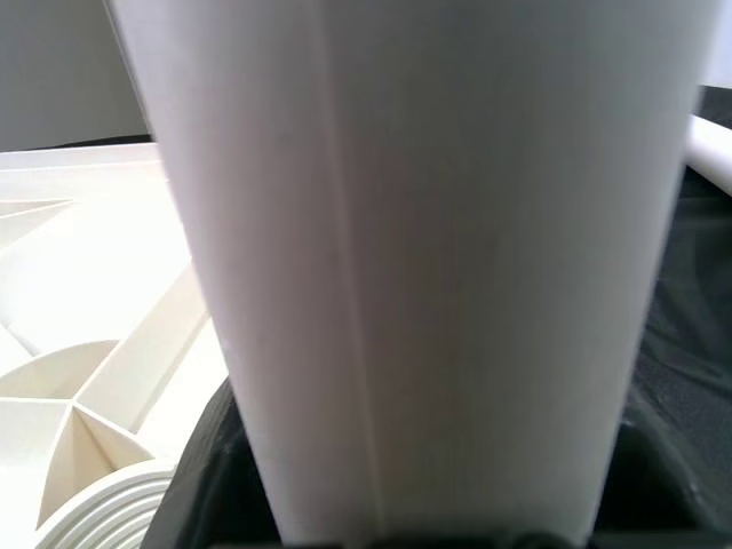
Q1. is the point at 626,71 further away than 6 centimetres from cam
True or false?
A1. False.

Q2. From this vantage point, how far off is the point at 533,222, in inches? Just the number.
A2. 1.7

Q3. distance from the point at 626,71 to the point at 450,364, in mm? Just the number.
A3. 33

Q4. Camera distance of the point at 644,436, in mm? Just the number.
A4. 62

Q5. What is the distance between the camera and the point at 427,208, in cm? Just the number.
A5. 4.3

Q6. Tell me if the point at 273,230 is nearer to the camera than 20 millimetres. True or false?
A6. False.

